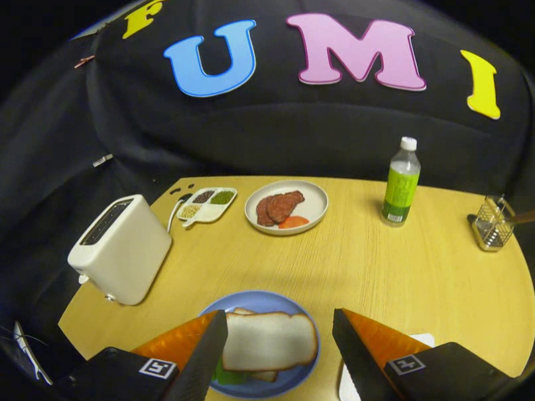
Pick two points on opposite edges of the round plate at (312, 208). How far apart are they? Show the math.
True size ≈ 19.9 cm
Edges: (244, 207), (327, 207)
Size in pixels = 327 - 244 = 83 px
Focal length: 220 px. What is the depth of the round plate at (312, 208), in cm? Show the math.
Depth = focal length × true size / size in pixels = 220 × 19.9 / 83 = 52.7 cm
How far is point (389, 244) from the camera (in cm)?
40.1
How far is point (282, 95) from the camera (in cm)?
49.4
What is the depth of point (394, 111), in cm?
45.2
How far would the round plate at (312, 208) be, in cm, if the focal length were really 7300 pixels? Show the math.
Depth = focal length × true size / size in pixels = 7300 × 19.9 / 83 = 1750.2 cm
